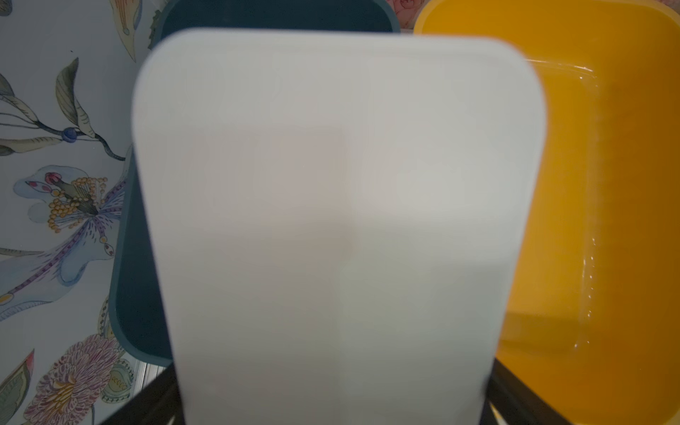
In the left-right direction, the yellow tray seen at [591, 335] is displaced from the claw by 26.7 centimetres right.
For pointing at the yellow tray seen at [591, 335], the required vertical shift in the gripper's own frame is down.
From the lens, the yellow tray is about 24.9 centimetres away.
